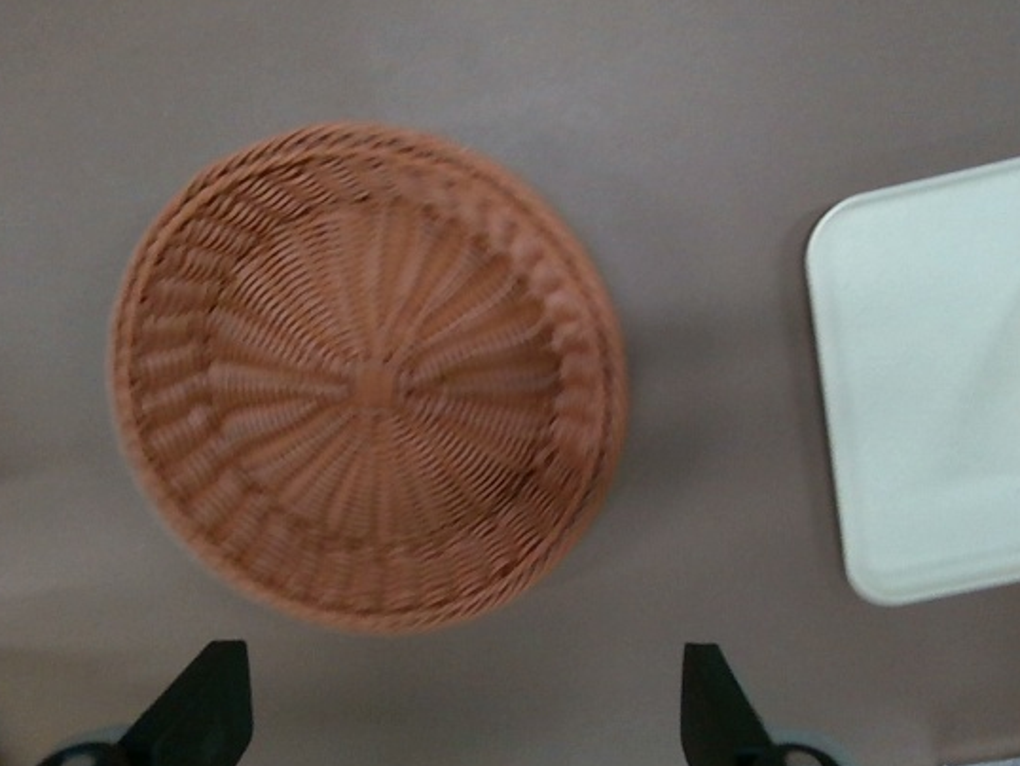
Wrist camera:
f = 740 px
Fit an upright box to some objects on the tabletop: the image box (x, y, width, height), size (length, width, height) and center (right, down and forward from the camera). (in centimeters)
1. brown wicker basket: [110, 123, 516, 508]; [28.1, 27.9, 6.1]; [-8.0, 0.3, 43.8] cm

